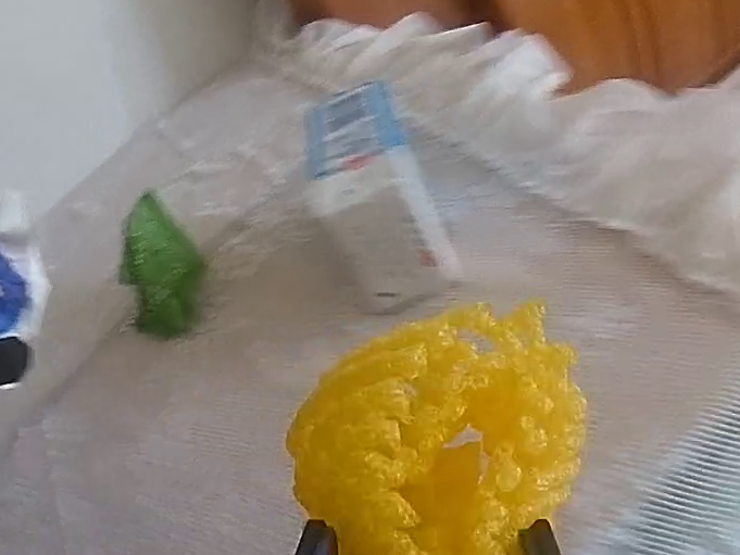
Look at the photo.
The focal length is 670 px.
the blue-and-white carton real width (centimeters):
4.7
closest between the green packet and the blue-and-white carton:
blue-and-white carton
